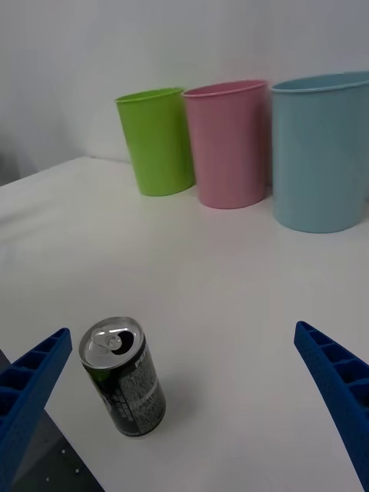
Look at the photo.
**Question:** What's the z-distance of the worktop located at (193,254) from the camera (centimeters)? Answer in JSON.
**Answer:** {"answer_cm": 51.0}

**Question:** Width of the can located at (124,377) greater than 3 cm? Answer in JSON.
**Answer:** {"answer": true}

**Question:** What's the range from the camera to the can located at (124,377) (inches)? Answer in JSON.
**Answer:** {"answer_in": 9.1}

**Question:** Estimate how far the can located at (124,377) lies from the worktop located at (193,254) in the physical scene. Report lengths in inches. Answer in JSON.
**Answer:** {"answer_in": 11.8}

